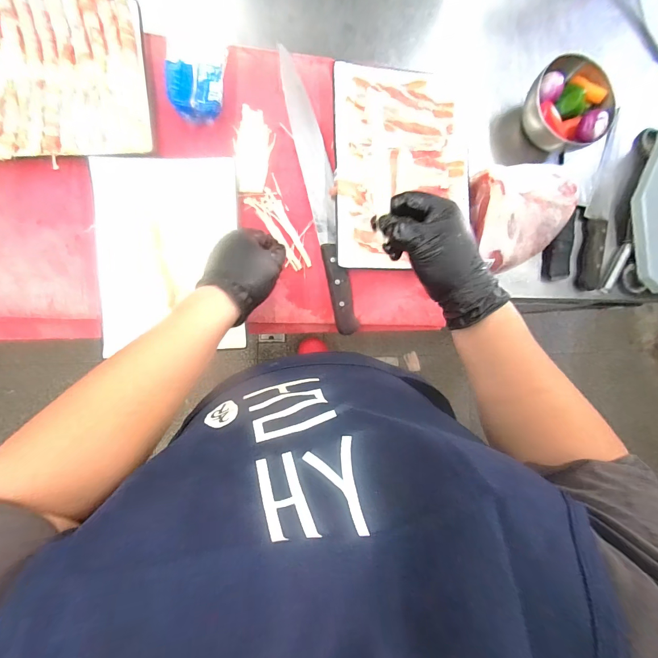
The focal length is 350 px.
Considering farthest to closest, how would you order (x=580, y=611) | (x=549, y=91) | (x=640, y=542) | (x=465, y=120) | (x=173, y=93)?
1. (x=465, y=120)
2. (x=549, y=91)
3. (x=173, y=93)
4. (x=640, y=542)
5. (x=580, y=611)

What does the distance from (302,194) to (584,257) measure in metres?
0.509

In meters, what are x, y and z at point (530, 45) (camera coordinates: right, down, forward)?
(0.363, -0.511, 0.626)

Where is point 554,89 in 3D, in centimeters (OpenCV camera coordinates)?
(35.9, -38.1, 55.3)

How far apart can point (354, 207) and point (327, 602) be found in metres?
0.448

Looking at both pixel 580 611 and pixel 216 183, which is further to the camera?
pixel 216 183

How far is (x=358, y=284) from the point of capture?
518 mm

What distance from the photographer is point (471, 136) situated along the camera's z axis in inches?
24.75

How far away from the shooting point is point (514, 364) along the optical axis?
321 mm

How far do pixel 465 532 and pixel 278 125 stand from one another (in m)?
0.533

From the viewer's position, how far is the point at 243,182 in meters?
0.488

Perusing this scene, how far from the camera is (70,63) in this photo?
439 mm

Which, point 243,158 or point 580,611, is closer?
point 580,611

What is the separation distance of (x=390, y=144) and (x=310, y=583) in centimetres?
52.6

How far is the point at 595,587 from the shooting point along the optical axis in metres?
0.168

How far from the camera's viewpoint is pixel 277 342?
128.2cm

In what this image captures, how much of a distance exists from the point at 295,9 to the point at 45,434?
67.8 centimetres

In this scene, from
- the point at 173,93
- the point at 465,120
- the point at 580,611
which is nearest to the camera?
the point at 580,611

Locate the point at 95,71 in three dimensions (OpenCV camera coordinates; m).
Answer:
(-0.298, -0.329, 0.444)

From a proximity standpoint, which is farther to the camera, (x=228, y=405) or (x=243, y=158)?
(x=243, y=158)

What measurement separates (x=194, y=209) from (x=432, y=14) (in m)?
0.527

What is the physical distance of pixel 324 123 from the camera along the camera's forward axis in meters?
0.504

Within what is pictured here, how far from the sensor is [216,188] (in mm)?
484
